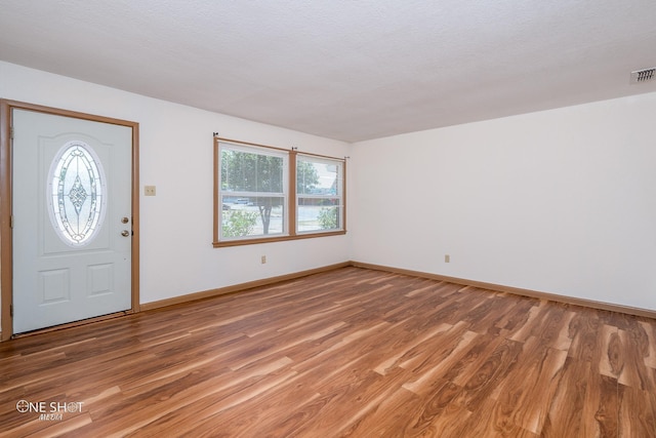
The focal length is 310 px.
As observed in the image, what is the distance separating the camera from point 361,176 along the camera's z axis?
607 centimetres

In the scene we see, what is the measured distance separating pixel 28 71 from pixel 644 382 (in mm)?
5508

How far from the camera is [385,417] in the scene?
177 centimetres

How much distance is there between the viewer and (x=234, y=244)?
14.2 feet

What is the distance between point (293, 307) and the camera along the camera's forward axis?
12.0 ft

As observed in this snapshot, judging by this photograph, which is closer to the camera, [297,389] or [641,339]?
[297,389]

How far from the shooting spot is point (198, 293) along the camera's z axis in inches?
156

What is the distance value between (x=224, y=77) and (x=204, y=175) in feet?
4.87

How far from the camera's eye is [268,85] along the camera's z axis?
317cm

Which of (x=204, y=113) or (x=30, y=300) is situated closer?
(x=30, y=300)

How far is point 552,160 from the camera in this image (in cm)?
397

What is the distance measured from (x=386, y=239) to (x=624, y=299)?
3205mm

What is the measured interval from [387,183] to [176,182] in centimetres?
350

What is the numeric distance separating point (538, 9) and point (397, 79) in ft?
4.09

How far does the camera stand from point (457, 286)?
15.2 ft

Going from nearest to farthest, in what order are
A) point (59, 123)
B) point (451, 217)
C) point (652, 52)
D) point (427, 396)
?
point (427, 396) < point (652, 52) < point (59, 123) < point (451, 217)

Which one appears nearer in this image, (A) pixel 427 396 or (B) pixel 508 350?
(A) pixel 427 396

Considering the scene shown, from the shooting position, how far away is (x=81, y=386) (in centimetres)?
206

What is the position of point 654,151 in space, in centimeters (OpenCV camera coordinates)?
(356, -74, 337)

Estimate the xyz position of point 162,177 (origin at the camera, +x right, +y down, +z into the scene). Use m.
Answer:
(-1.97, -0.49, 3.67)

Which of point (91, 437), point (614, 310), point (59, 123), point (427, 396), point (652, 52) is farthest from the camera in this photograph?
point (614, 310)

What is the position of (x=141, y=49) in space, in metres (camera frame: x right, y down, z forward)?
(-1.47, -1.34, 2.44)

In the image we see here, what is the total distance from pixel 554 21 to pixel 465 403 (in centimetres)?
254
